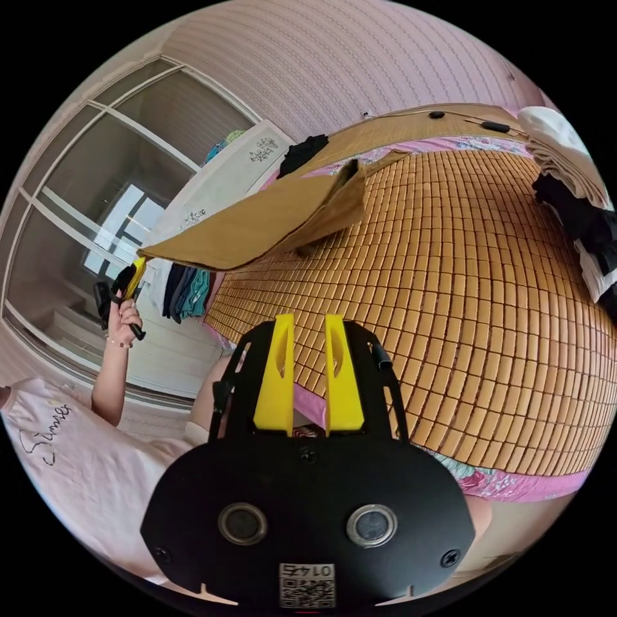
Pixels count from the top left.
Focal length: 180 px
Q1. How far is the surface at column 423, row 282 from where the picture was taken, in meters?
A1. About 0.273 meters

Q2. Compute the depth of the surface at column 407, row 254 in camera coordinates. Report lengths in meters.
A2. About 0.313 meters

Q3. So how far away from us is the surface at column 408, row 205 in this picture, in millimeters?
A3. About 344 millimeters

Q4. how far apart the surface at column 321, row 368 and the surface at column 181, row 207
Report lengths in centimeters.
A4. About 136.6 centimeters

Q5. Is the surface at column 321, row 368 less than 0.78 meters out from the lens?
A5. Yep

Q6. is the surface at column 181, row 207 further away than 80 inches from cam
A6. Nope

